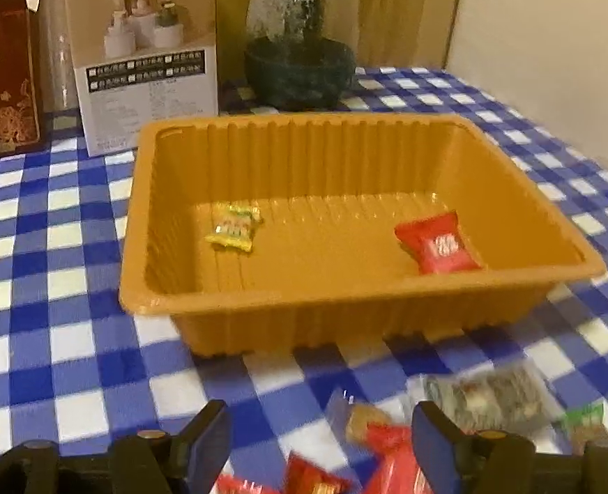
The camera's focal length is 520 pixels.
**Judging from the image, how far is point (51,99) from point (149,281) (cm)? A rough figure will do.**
Around 42 centimetres.

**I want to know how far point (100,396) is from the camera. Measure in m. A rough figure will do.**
Roughly 0.26 metres from the viewpoint.

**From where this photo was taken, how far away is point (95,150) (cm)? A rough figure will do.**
Roughly 47 centimetres.

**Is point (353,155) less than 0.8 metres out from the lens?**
Yep.

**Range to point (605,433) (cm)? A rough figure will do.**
That's 24 centimetres.

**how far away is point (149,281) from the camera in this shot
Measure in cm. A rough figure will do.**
Looks like 25 centimetres.

